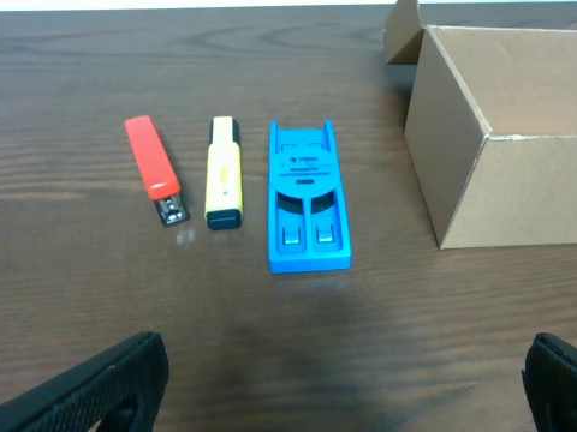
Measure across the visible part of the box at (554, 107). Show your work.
True span ≈ 16.6 cm
Edge pixels: (554, 30), (554, 243)
Span in the image = 243 - 30 = 213 px
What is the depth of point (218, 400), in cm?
20.2
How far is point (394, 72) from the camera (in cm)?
43.8
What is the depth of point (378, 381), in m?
0.214
